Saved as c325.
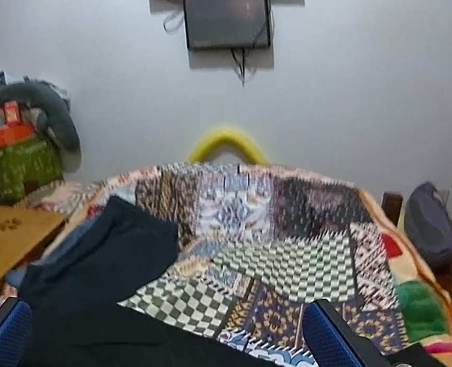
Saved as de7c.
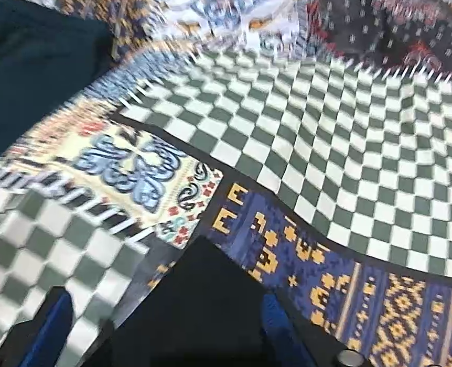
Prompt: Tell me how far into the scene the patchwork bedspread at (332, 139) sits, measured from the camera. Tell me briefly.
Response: About 24 cm from the camera.

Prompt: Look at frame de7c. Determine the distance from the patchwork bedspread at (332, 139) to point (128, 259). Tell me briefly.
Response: Straight line: 17 cm.

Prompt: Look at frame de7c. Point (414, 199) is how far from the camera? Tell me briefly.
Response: Maybe 21 cm.

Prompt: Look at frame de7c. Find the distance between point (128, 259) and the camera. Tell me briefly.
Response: 15 cm.

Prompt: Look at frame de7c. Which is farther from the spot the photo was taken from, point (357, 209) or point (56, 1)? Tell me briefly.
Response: Looks like point (56, 1).

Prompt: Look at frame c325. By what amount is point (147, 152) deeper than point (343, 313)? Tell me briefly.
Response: 127 cm.

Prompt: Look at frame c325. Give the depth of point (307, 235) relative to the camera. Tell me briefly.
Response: Somewhere near 71 cm.

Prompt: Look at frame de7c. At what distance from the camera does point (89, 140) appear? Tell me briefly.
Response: Depth: 17 cm.

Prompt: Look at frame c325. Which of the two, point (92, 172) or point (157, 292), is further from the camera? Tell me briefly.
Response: Probably point (92, 172).

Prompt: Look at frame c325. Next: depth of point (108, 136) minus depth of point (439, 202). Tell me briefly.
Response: About 28 cm further away.

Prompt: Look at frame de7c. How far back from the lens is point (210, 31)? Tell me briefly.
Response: Roughly 35 cm.

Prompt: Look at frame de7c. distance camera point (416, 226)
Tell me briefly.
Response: 20 cm.

